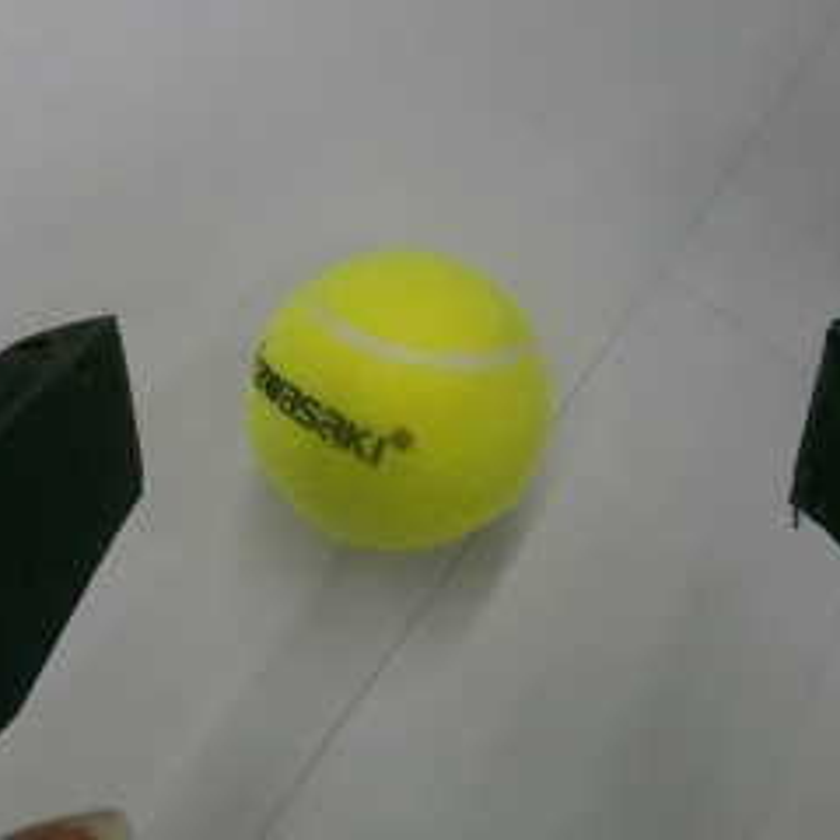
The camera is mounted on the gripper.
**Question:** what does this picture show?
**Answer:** a yellow-green tennis ball with kawasaki lettering sits on a pale surface between two dark gripper jaws.

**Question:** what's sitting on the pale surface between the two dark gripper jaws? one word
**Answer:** ball

**Question:** In the real world, how wide is the ball at column 400, row 400? Reply in plain English.
**Answer:** About 2.5 inches, judging by the image.

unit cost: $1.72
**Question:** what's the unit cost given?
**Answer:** $1.72

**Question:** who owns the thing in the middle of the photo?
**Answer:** can't tell from the photo

